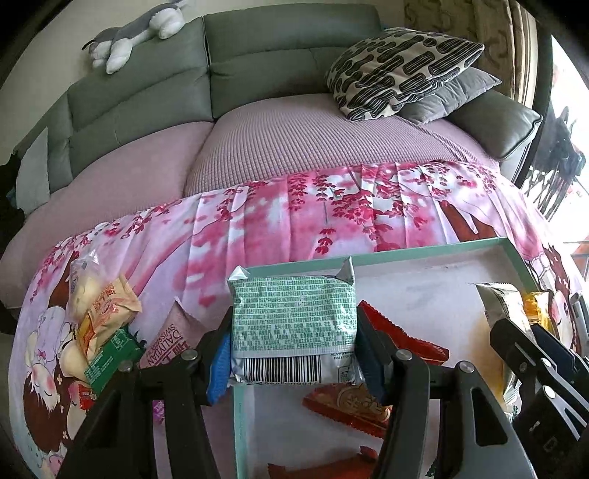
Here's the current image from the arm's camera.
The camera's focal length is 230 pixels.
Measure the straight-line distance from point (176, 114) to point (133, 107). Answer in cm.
21.5

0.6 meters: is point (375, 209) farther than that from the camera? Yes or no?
no

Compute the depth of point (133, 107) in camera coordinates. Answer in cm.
58.4

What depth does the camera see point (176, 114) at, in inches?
25.6

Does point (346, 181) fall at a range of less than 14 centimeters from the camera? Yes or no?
no

